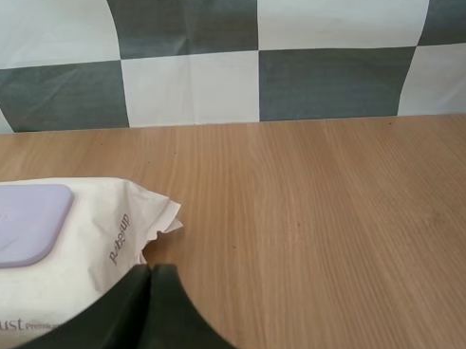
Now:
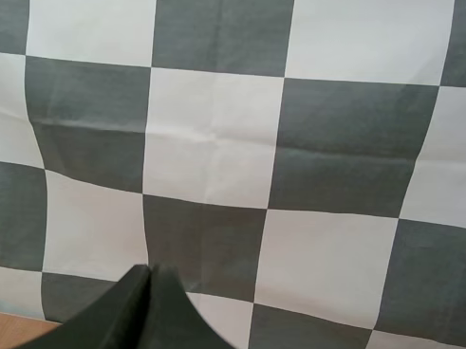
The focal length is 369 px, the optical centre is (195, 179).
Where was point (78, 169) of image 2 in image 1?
out of view
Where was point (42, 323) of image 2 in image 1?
[10, 137]
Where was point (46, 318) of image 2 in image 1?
[14, 129]
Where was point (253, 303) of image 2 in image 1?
[258, 51]
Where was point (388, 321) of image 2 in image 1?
[439, 27]
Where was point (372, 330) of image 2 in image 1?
[416, 47]
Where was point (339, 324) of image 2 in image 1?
[372, 51]
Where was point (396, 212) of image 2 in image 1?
out of view
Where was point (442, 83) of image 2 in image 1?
out of view
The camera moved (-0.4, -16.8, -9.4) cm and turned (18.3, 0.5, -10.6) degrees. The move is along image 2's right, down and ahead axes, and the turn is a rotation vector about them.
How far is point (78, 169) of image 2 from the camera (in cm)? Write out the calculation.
Match in image 1: out of view, so can't triangulate
Depth ≈ 48.3 cm
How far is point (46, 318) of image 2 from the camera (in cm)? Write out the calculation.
Match in image 1: (14, 129)
Lens distortion: small
With the camera's turn undone = (14, 129) rotated by (-18.3, -0.5, 10.6) degrees = (12, 214)
Disparity in y = 214 − 318 = -104 px
Pixels from centre = 214 − 179 = 35 px
Depth = (focal length × move down − pixels from centre × move ahead) ÷ disparity = (369 × (-16.8) − 35 × (-9.4)) ÷ (-104) = (-6199.2 − (-329)) ÷ (-104) = -5870.2 ÷ (-104) = 56.4 cm
